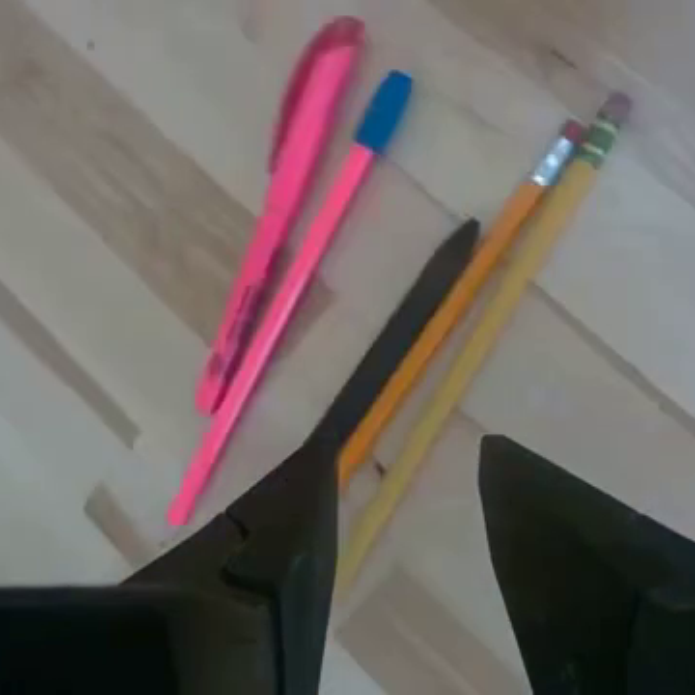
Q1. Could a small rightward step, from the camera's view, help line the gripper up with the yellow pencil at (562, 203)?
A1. Yes

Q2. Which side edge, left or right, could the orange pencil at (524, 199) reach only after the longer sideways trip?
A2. Left

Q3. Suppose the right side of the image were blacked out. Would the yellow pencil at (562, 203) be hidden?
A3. Yes

